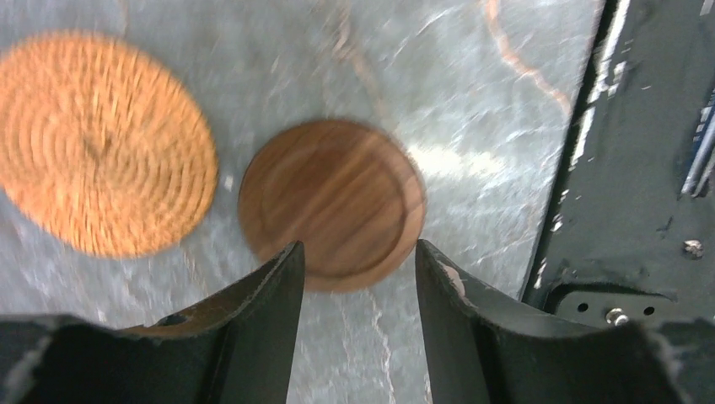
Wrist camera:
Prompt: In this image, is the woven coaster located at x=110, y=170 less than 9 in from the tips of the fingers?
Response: yes

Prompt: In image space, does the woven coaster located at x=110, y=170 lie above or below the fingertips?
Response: above

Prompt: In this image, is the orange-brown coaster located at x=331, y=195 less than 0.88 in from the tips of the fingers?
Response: no

